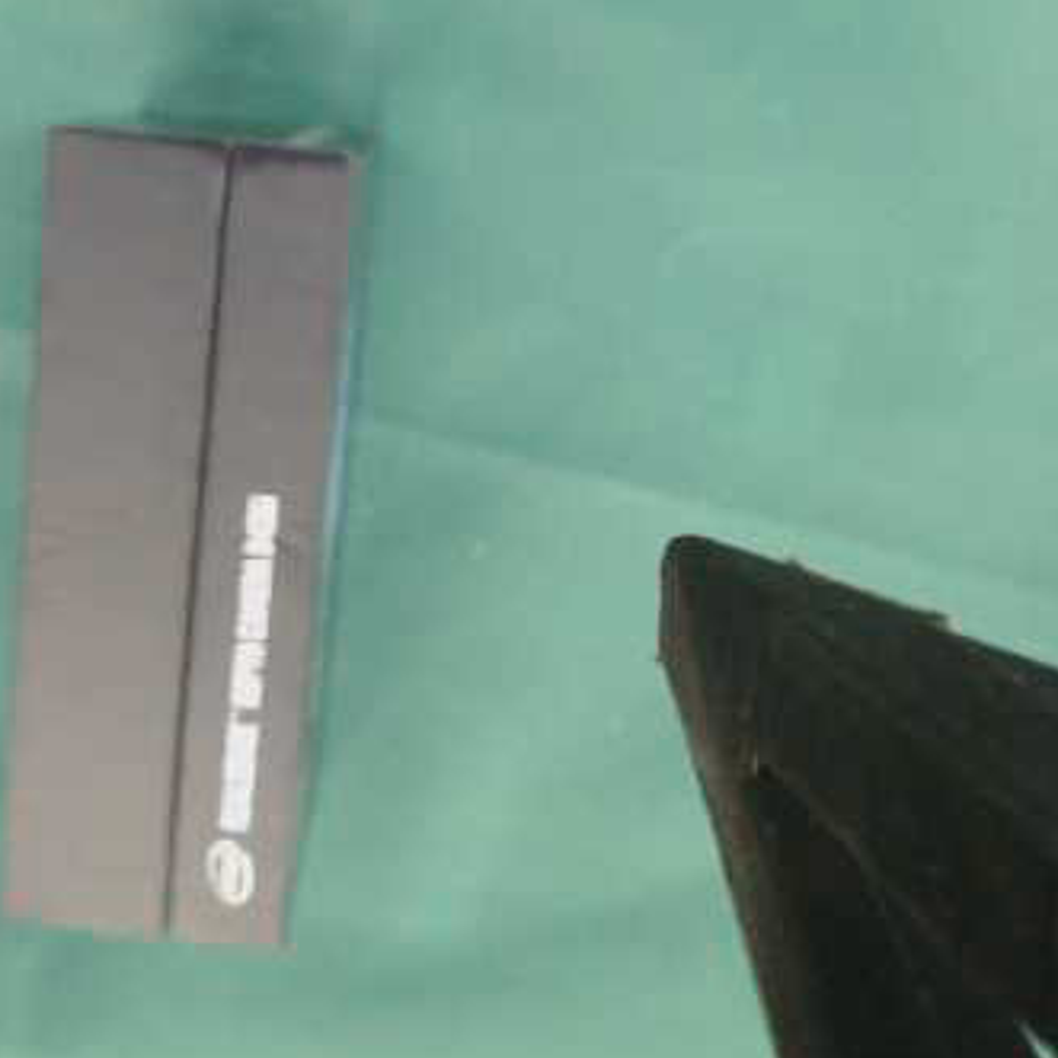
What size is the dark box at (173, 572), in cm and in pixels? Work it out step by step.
Physical size ≈ 13.9 cm
Edge pixels: (144, 936), (208, 143)
Size in pixels = √((208 - 144)² + (936 - 143)²) = 796 px
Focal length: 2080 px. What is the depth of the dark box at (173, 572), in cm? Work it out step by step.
Distance from the camera = focal length × physical size / size in pixels = 2080 × 13.9 / 796 = 36.3 cm
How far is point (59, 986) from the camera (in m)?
0.469
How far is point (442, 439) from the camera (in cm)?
43.6
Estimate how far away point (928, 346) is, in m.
0.424
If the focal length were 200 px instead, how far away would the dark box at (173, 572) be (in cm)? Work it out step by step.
Distance from the camera = focal length × physical size / size in pixels = 200 × 13.9 / 796 = 3.5 cm
